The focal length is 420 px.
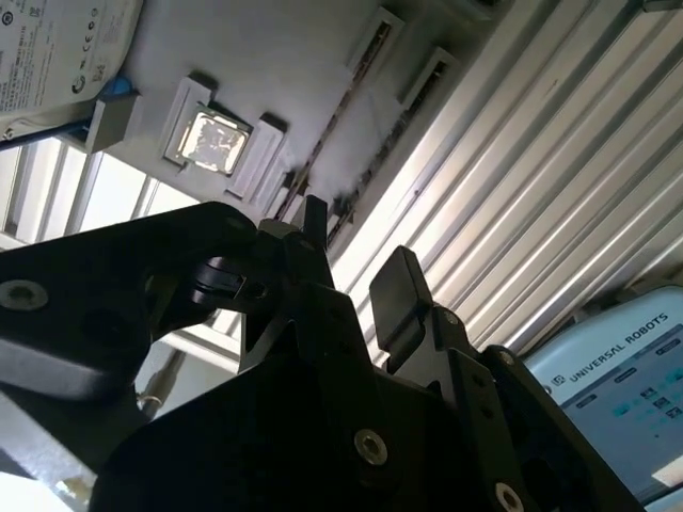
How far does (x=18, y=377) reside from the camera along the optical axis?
61 millimetres

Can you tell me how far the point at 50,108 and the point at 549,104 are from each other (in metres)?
0.27

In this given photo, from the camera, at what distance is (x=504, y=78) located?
9.83 inches

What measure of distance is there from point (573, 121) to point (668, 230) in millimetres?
114

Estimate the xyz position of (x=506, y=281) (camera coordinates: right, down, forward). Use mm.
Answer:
(125, 19, 317)

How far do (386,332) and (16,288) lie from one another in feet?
0.31

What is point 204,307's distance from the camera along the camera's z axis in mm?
98

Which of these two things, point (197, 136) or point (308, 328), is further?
point (197, 136)

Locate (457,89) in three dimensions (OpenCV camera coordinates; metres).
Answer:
(0.070, -0.100, 0.253)

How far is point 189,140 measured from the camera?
10.02 inches

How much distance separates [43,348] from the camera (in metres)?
0.06

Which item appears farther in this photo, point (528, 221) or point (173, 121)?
point (528, 221)

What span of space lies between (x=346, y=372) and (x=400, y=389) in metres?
0.02

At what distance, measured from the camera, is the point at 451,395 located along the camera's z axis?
86 mm

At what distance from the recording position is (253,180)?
0.27 meters

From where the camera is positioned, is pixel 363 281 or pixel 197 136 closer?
pixel 197 136

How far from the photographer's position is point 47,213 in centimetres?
30.2

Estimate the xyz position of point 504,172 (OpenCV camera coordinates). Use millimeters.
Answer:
(108, -55, 277)

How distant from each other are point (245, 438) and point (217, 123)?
0.734ft

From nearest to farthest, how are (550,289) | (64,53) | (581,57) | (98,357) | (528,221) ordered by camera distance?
(98,357) → (64,53) → (581,57) → (528,221) → (550,289)

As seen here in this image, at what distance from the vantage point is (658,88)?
0.25 meters

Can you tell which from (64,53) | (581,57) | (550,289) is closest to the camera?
(64,53)

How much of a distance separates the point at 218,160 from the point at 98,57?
81mm
